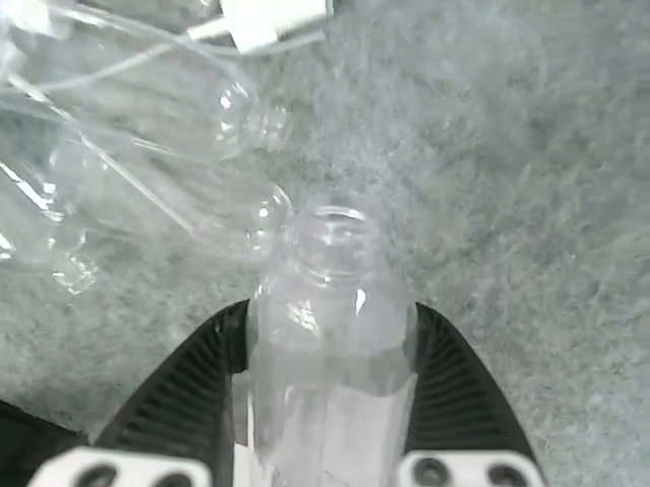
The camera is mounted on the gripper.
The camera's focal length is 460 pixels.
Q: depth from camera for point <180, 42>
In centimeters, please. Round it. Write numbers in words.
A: twenty centimetres
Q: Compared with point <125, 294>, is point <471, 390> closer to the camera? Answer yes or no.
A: yes
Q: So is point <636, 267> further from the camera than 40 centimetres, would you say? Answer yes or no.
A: no
